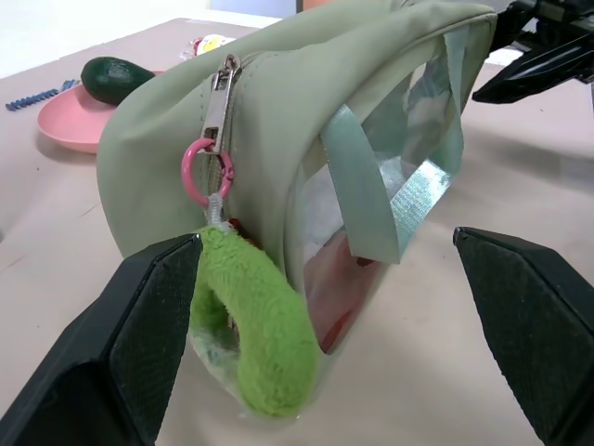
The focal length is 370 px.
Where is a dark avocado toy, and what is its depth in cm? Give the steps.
Position in the image: (109, 78)
Opposite edges: (108, 103), (122, 60)
Size in the image = √((122 - 108)² + (103 - 60)²) = 45 px
True size ≈ 5.5 cm
Depth = focal length · true size / size in the image = 370 · 5.5 / 45 = 45.2 cm
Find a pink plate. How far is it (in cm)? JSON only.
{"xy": [72, 120], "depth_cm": 42.5}
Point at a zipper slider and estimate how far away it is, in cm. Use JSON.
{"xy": [224, 81], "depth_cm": 12.7}
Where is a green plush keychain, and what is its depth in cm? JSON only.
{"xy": [239, 283], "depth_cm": 10.7}
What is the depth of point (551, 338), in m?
0.065
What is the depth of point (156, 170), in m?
0.135
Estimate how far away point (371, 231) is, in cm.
16.0
